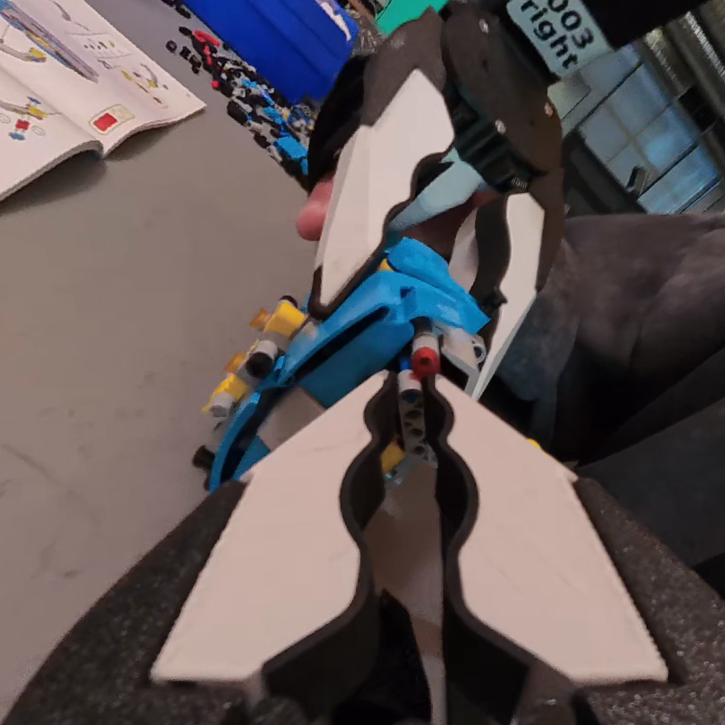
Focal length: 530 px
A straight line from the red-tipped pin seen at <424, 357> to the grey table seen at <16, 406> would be 13.7 cm long.
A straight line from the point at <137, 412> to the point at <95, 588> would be 7.3 cm long.
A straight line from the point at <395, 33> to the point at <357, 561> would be 18.9 cm long.
